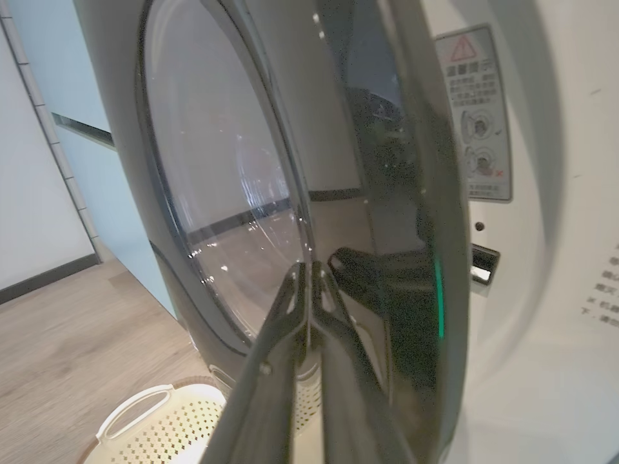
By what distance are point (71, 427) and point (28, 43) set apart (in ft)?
2.791

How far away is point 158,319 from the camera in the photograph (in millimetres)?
856

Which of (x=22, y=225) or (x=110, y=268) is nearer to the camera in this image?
(x=22, y=225)

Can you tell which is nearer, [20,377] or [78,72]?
[78,72]

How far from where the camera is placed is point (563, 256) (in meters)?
0.141

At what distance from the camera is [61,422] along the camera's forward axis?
1.978ft

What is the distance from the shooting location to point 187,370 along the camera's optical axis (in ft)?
2.321

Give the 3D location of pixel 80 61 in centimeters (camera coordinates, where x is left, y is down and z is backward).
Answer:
(34.6, -25.8, -46.1)

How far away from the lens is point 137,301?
0.925 meters

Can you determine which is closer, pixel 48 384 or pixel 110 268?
pixel 48 384

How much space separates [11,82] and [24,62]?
6.7cm

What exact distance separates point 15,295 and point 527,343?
4.428ft

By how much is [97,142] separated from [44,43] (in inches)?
8.84

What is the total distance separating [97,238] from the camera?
109.9 cm

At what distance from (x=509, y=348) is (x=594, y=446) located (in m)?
0.067

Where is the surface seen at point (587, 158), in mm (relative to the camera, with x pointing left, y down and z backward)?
(-110, -29, -121)

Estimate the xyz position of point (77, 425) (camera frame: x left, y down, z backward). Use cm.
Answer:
(45.9, 38.1, -59.9)

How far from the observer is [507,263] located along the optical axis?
0.173 meters

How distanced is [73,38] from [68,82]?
0.518 feet

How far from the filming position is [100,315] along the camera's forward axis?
87.8 cm

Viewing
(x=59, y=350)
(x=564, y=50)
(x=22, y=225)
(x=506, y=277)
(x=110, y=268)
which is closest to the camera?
(x=564, y=50)

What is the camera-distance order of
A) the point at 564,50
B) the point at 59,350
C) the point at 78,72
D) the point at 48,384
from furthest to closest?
the point at 59,350
the point at 48,384
the point at 78,72
the point at 564,50

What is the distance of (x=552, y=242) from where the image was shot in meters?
0.146
